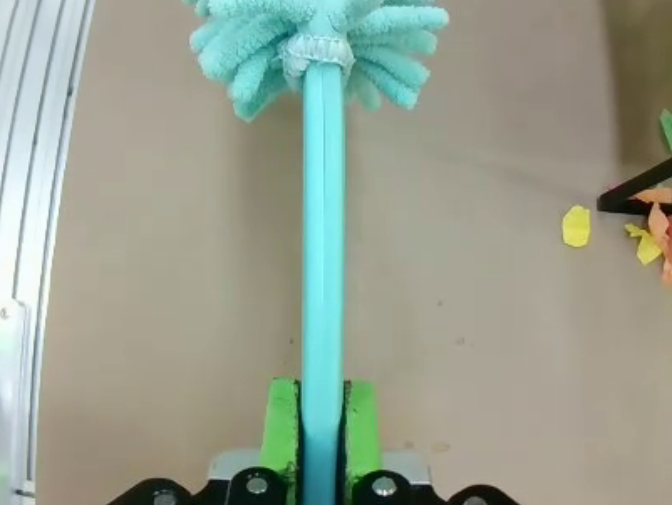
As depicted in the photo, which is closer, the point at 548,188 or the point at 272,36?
the point at 272,36

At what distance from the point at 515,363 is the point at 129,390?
260 mm

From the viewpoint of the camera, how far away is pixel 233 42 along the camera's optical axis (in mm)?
143

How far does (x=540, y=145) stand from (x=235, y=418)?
0.27m

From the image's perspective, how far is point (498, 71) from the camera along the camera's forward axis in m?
0.40

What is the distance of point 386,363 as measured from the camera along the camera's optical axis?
387mm

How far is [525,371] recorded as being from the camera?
0.38 m

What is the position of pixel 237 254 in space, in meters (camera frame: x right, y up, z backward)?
(-0.066, -0.001, -0.406)

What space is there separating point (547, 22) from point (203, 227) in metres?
0.29

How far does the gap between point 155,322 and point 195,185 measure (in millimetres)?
100

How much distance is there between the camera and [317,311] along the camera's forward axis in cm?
14.1

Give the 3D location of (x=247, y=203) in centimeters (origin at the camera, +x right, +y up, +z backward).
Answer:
(-6.0, 3.3, -41.0)

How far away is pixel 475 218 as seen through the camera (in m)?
0.39

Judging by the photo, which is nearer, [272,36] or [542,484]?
[272,36]

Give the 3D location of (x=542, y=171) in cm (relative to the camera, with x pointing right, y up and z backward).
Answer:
(13.9, 5.3, -39.3)

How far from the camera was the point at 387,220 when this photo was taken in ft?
1.31

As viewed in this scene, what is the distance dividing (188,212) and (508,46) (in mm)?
254

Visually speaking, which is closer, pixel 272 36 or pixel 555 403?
pixel 272 36

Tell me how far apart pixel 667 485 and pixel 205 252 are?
35.9cm

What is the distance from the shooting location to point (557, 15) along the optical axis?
15.95 inches

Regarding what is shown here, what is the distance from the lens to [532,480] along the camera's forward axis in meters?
0.37
